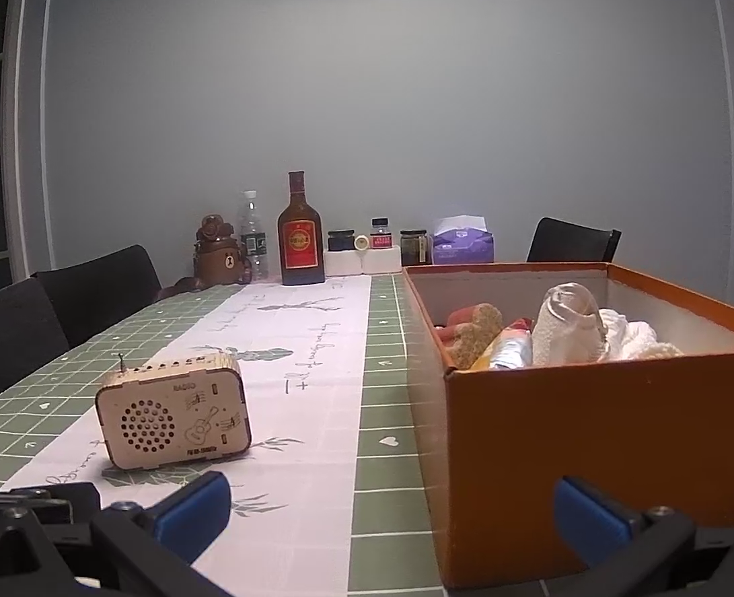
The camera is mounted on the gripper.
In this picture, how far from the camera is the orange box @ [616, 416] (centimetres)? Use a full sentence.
Looking through the camera, the orange box @ [616, 416] is about 19.3 centimeters away.
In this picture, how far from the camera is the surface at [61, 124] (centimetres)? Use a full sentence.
Looking through the camera, the surface at [61, 124] is about 123.3 centimeters away.
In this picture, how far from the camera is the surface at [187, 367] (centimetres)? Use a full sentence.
Looking through the camera, the surface at [187, 367] is about 36.0 centimeters away.
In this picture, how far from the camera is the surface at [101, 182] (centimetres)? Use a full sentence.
Looking through the camera, the surface at [101, 182] is about 126.6 centimeters away.
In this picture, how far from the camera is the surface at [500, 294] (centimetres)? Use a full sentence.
Looking through the camera, the surface at [500, 294] is about 48.0 centimeters away.
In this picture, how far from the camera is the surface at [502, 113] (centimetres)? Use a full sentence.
Looking through the camera, the surface at [502, 113] is about 121.9 centimeters away.
